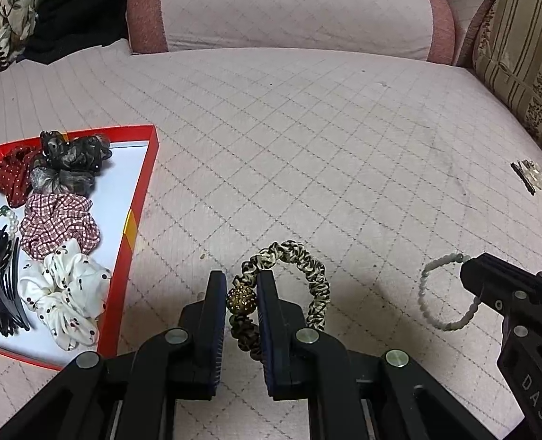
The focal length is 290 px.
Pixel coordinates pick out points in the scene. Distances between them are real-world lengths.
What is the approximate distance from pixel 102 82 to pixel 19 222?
1.057ft

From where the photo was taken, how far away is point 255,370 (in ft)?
0.61

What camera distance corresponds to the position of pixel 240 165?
0.31 m

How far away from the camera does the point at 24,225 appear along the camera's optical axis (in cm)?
18.6

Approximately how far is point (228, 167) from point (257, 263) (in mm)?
193

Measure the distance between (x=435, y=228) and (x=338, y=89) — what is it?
26.5 centimetres

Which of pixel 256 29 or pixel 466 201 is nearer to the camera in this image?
pixel 466 201

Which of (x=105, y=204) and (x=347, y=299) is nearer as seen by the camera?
(x=347, y=299)

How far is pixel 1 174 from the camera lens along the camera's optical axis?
0.720 feet

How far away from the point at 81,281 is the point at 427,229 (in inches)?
12.20

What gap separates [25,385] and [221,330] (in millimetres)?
214

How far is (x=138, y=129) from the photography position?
29.6cm

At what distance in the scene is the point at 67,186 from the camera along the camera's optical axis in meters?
0.23

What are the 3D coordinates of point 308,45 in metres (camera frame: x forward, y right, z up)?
(0.546, 0.089, 0.375)

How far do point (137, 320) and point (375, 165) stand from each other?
0.29m

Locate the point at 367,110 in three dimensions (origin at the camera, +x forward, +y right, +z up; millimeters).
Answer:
(388, 143, 157)

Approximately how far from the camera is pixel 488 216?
28.2 centimetres

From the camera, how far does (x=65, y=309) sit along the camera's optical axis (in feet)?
0.52

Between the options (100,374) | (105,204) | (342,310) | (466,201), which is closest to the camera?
(100,374)

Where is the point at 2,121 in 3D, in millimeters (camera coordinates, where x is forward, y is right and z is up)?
(348, -503, 180)

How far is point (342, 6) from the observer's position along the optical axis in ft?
1.58

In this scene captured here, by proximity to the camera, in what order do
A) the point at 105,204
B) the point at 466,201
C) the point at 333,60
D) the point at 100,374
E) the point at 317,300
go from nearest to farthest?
the point at 100,374, the point at 317,300, the point at 105,204, the point at 466,201, the point at 333,60
